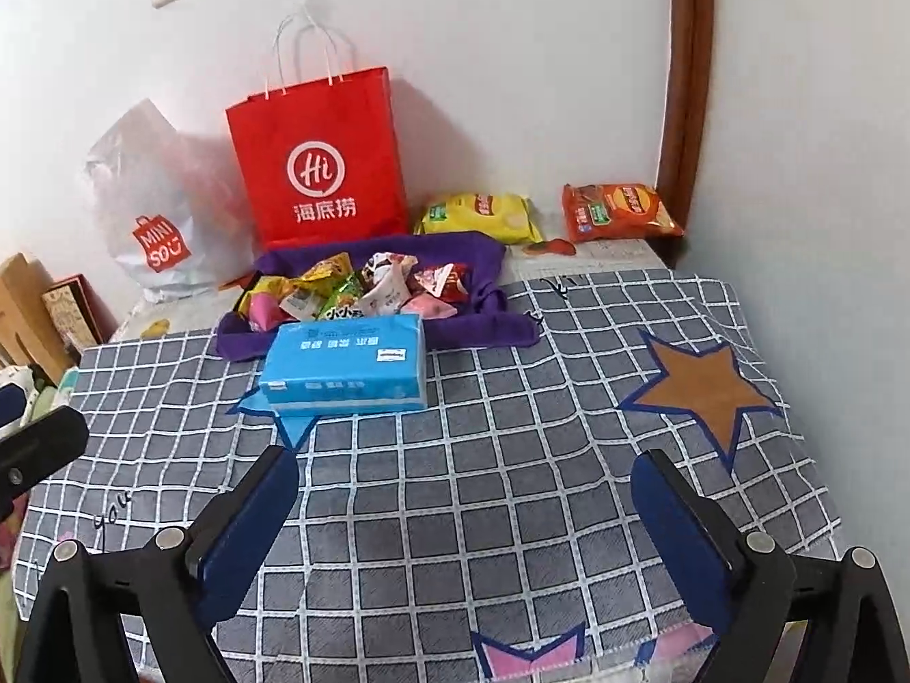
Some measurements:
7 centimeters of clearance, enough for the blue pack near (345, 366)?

no

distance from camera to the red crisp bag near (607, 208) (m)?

Roughly 0.63 meters.

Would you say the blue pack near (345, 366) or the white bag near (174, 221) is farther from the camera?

The white bag is deeper.

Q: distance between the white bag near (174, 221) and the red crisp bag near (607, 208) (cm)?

It comes to 67 centimeters.

